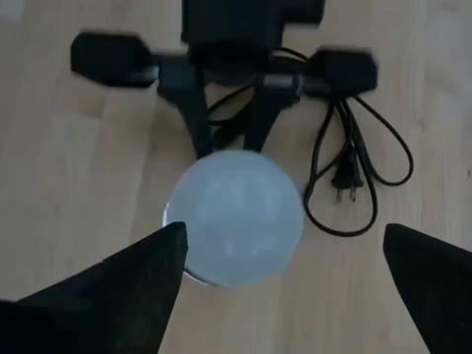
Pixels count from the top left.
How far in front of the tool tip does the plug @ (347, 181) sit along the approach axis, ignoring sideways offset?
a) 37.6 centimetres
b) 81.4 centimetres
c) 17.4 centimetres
c)
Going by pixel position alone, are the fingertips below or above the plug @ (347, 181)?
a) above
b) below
b)
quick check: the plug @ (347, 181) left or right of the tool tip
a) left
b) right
b)
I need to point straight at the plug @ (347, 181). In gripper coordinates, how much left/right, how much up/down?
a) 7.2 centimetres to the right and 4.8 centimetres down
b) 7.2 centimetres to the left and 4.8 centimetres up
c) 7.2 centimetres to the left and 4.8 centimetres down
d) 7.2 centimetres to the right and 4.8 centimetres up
a)
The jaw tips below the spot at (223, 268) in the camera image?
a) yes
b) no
b)
